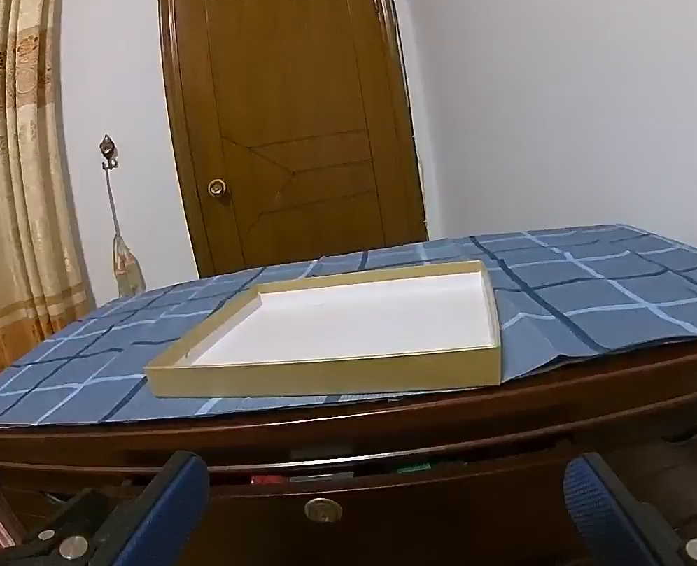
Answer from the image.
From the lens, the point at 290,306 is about 56 centimeters away.
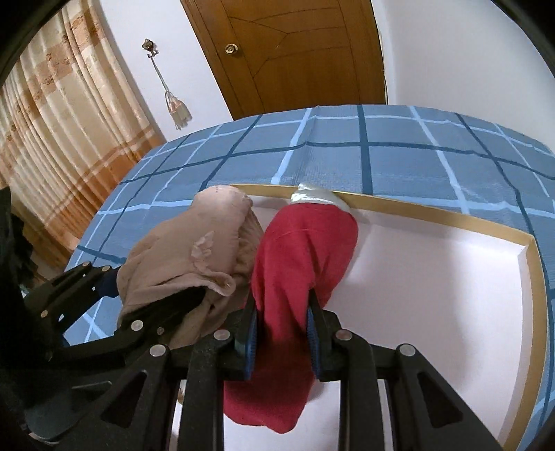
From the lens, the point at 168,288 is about 10 centimeters away.
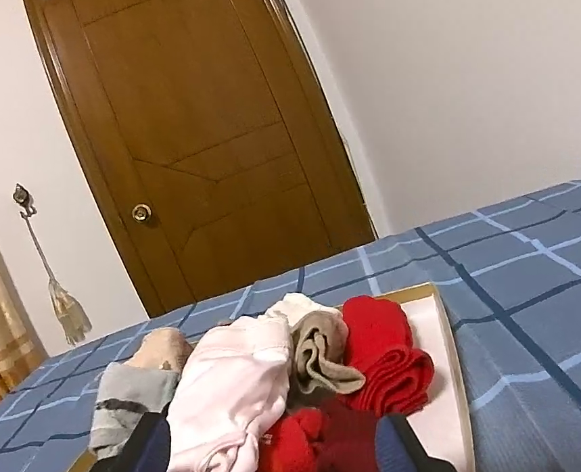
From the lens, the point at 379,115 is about 134 centimeters away.
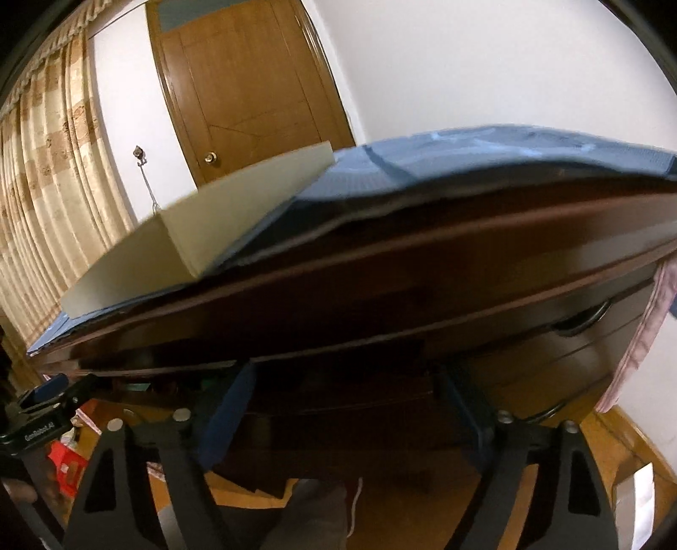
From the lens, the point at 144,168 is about 101 centimeters away.
